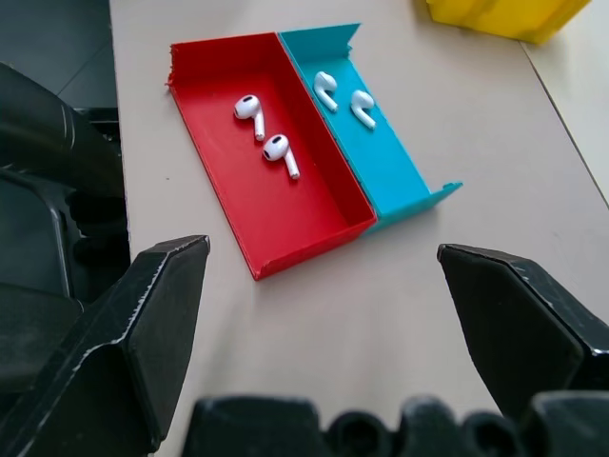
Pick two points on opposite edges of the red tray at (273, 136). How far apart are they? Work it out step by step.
Real size ≈ 7.9 cm
Edges: (205, 167), (320, 116)
Size in pixels = √((320 - 205)² + (167 - 116)²) = 126 px
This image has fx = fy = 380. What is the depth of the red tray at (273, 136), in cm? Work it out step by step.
Depth = focal length × real size / size in pixels = 380 × 7.9 / 126 = 23.8 cm
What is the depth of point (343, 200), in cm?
23.9
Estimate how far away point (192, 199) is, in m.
0.23
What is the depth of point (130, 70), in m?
0.25
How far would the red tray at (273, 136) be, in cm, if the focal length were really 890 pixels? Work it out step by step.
Depth = focal length × real size / size in pixels = 890 × 7.9 / 126 = 55.8 cm
